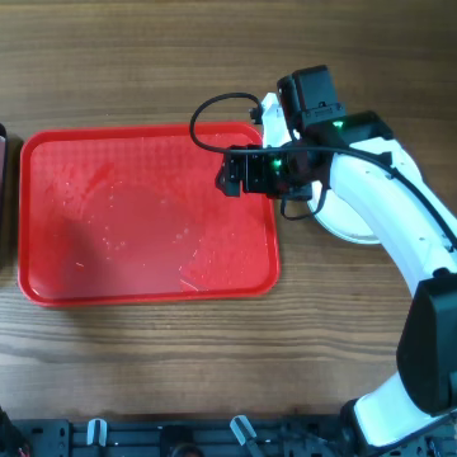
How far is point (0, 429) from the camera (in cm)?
69.9
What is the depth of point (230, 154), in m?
0.767
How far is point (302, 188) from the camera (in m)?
0.778
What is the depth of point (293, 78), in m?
0.674
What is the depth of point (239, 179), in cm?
76.7
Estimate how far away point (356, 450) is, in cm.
70.8
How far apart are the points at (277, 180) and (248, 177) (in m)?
0.037
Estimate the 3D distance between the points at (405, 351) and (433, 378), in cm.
4.0
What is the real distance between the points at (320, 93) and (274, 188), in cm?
14.8
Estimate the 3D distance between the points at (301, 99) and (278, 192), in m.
0.139
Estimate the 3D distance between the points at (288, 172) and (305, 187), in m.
0.073
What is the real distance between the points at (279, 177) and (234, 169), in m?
0.064
